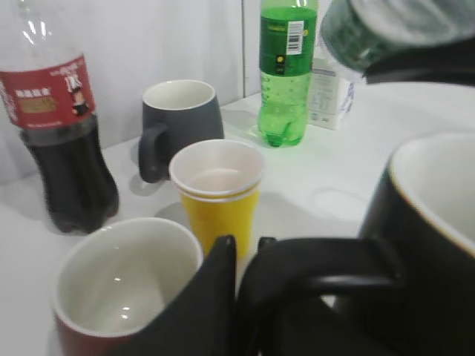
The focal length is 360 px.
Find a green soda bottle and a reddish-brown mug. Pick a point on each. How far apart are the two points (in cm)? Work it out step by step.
Green soda bottle: pixel (286, 66), depth ≈ 39.5 cm
Reddish-brown mug: pixel (119, 289), depth ≈ 24.3 cm
Difference across the image ≈ 23.0 cm
Depth difference = 39.5 - 24.3 = 15.2 cm
Straight-line distance = √(difference across the image² + depth difference²) = √(23.0² + 15.2²) = 27.6 cm
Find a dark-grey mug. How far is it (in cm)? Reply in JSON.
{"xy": [182, 119], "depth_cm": 36.1}
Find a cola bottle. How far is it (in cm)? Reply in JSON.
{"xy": [60, 133], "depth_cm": 27.7}
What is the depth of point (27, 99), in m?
0.26
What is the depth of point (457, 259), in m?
0.06
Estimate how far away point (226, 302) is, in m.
0.08
